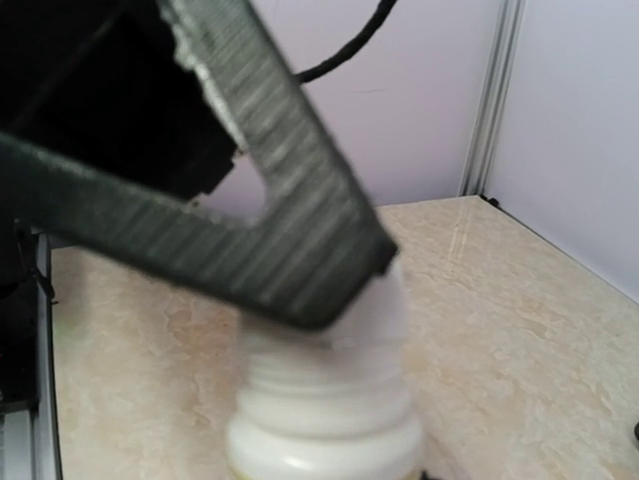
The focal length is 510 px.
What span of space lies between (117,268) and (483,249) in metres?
0.504

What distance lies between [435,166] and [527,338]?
0.434m

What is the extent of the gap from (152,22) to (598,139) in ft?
2.507

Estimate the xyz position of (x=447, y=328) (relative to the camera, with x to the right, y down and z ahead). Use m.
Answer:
(0.148, 0.098, 0.553)

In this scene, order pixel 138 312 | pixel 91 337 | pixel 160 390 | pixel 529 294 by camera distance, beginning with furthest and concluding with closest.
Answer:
pixel 529 294
pixel 138 312
pixel 91 337
pixel 160 390

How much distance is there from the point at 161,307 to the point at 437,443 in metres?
0.316

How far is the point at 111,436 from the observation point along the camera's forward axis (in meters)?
0.383

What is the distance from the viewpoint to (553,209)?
2.621 feet

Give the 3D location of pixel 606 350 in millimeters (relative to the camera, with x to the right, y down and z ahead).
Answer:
(340, 128, 537)

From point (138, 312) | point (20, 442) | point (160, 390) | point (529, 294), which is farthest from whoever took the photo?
point (529, 294)

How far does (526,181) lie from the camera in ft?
2.780

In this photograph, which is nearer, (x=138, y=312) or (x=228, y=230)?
(x=228, y=230)

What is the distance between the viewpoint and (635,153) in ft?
2.106

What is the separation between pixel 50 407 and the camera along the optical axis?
1.303 ft

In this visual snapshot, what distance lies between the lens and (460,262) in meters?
0.685

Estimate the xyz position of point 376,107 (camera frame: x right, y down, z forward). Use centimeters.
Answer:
(9.9, -21.0, 78.8)

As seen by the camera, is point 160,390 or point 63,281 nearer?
point 160,390

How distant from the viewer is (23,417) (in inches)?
15.05

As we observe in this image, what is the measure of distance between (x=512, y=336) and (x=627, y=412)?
0.489ft

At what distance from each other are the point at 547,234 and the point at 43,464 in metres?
0.786

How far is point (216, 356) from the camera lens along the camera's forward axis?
18.93 inches

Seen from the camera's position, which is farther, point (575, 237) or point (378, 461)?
point (575, 237)

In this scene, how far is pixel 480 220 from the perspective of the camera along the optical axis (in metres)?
0.810
